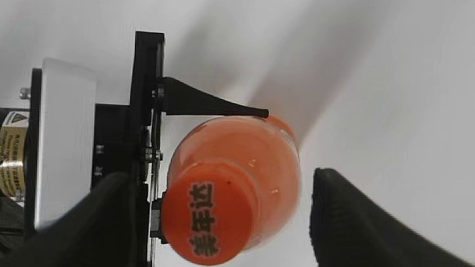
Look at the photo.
How much reach is still needed along the approach axis to get level with the label seen at (9, 157) (millimetres)? Digits only. -> 101
Euclidean distance, fingertips → the bottle seen at (232, 195) (millimetres)? Digits only. -> 6
how much do we shift the wrist sideways to center the fingers on the label seen at (9, 157)
In millimetres, please. Digits only. Use signs: + is right. -> -123
For alignment with the orange cap seen at (209, 205), what lateral step should the arm take (millimetres)? Digits only. Use signs: + is right. -> -4
